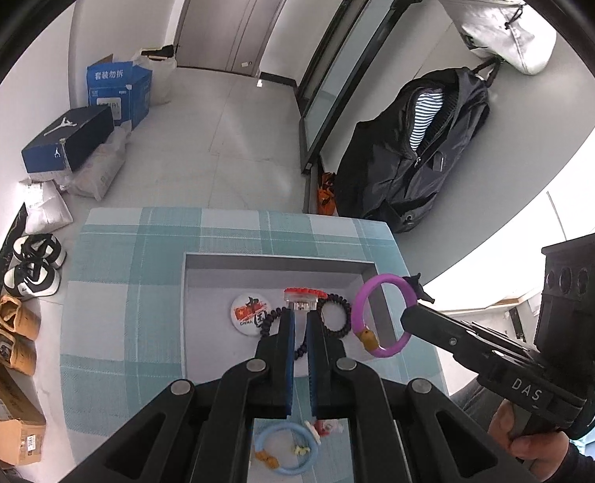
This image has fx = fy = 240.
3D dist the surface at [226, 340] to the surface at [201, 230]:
126 millimetres
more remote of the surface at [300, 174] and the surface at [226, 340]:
the surface at [300, 174]
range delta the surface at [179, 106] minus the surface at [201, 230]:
911 millimetres
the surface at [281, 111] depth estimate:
1518 millimetres
